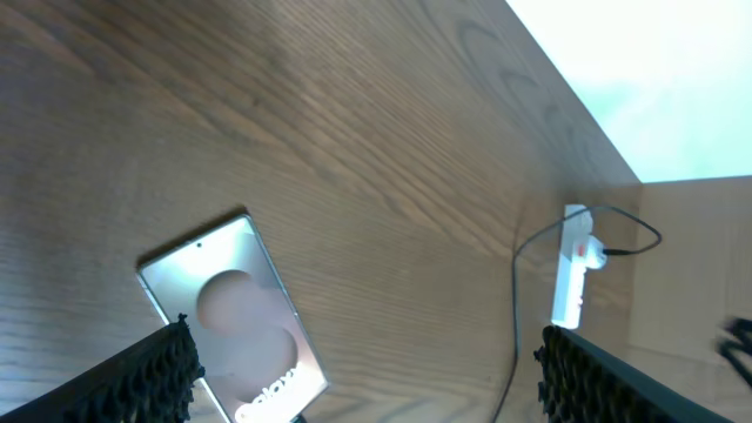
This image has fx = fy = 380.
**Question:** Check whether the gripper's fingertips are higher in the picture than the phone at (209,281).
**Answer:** No.

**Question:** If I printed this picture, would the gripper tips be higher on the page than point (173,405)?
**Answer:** Yes.

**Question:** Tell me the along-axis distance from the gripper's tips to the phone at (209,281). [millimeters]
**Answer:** 137 mm.

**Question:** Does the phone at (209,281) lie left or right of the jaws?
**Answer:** Left.

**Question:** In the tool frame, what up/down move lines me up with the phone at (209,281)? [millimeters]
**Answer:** Down 81 mm.

